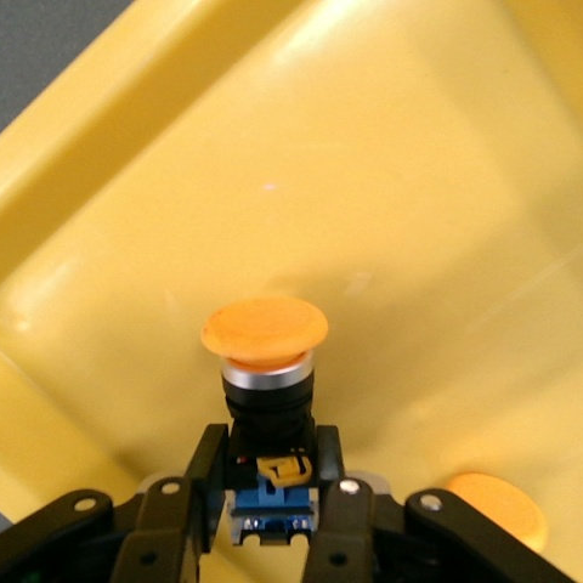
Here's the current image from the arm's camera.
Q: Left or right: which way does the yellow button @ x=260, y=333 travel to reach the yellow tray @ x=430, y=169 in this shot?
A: right
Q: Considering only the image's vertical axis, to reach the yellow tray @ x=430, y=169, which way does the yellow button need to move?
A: up
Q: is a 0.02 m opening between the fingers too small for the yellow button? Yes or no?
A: yes
